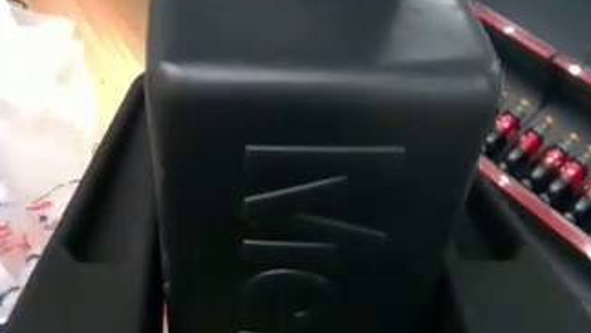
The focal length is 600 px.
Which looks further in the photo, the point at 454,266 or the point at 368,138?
the point at 454,266

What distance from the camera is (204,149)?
0.062m

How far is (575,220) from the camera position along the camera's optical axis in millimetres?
1777

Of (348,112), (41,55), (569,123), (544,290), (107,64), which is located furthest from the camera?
(569,123)

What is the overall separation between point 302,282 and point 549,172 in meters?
1.911

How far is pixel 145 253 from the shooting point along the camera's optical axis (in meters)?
0.080

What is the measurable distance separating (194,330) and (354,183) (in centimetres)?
3.3

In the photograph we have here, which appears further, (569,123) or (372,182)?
(569,123)

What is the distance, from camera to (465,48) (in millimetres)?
63

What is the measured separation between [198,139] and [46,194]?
222 mm

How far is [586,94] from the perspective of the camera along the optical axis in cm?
187.9

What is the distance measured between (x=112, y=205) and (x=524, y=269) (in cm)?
5.8

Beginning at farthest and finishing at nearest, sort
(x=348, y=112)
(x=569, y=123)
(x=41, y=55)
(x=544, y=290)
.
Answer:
(x=569, y=123) > (x=41, y=55) > (x=544, y=290) > (x=348, y=112)

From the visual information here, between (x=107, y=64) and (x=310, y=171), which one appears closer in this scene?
(x=310, y=171)

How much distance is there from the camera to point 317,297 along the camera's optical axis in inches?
3.15

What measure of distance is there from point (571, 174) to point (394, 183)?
6.300ft

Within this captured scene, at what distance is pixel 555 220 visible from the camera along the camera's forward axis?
5.834ft

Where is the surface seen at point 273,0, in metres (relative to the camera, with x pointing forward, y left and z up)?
(0.065, 0.003, 0.018)

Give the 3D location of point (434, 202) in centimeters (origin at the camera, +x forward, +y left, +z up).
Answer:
(7.0, -1.5, -0.4)

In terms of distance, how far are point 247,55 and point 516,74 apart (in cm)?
214.6

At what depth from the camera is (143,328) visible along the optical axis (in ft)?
0.238

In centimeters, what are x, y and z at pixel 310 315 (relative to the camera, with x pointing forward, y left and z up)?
(8.2, -0.2, -2.0)

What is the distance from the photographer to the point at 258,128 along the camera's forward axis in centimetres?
6.1
